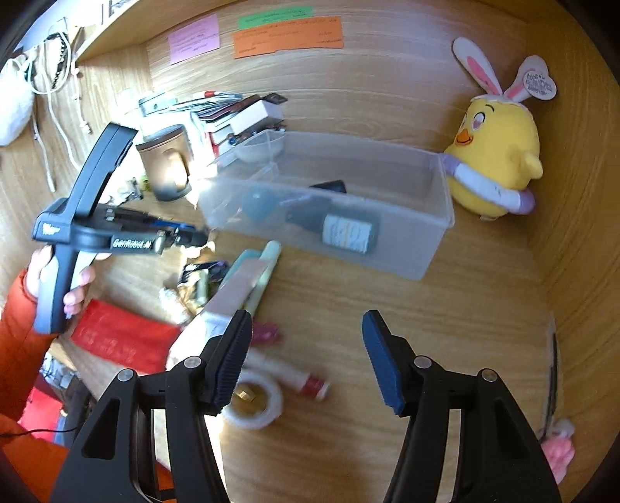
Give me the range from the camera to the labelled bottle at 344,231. 20.7 centimeters
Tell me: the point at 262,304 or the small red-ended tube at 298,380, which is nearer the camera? The small red-ended tube at 298,380
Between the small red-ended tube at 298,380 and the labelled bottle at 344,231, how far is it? 12.8 centimeters
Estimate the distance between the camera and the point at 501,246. 23.2 centimeters
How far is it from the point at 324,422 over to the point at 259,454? 5.0 centimeters
